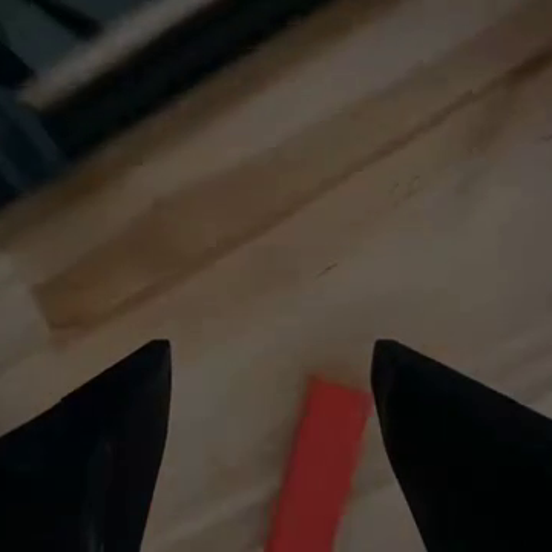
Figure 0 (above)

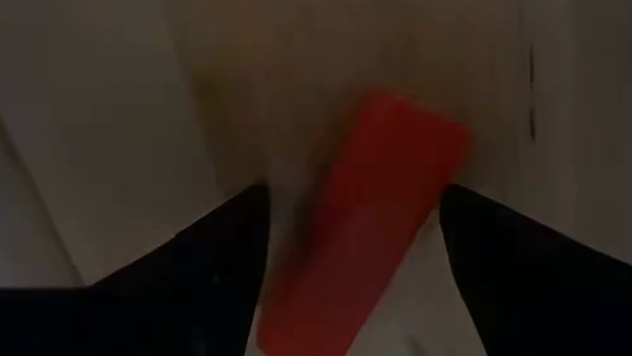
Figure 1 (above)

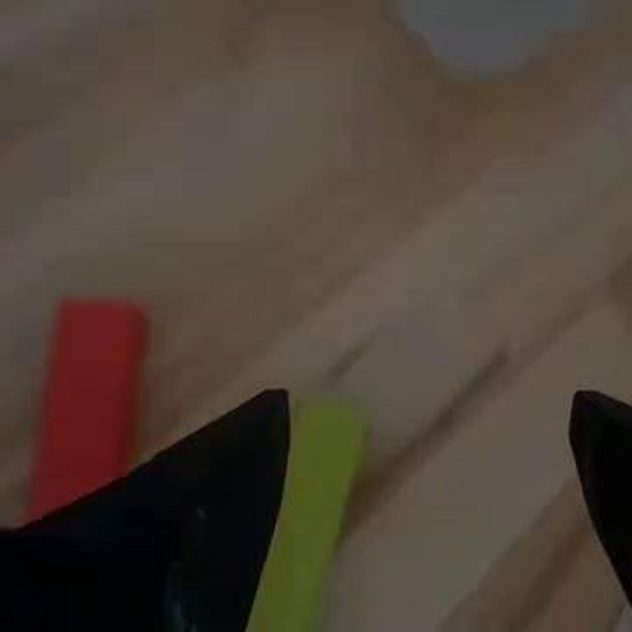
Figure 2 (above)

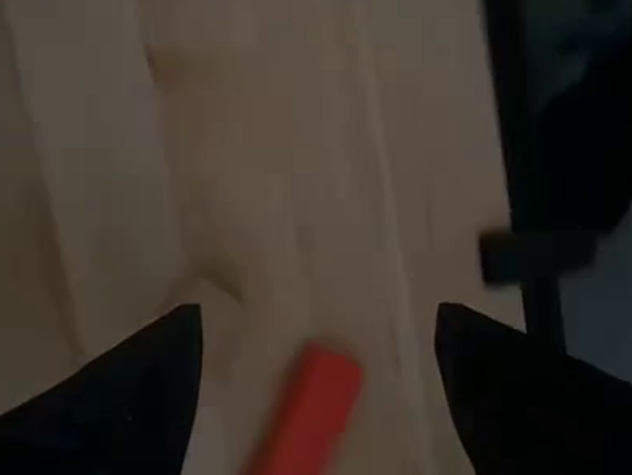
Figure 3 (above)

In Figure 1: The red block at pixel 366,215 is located 0.005 m from the end effector's fingertips.
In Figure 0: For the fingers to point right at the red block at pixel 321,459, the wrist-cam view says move down.
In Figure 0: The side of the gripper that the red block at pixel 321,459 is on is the right.
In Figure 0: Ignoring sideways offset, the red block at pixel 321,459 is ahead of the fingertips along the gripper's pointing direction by 0.066 m.
